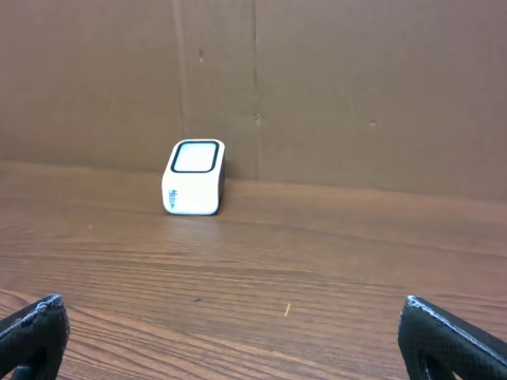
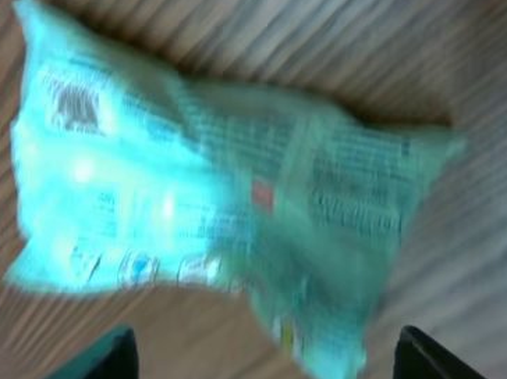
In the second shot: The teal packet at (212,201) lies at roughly 12 cm from the camera.
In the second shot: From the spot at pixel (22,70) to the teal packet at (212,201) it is 8 cm.
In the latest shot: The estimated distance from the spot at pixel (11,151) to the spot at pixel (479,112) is 15 cm.
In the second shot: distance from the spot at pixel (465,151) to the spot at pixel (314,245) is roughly 5 cm
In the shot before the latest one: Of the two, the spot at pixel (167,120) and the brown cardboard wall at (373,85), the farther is the spot at pixel (167,120).
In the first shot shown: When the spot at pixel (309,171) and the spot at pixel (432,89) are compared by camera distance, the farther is the spot at pixel (309,171).
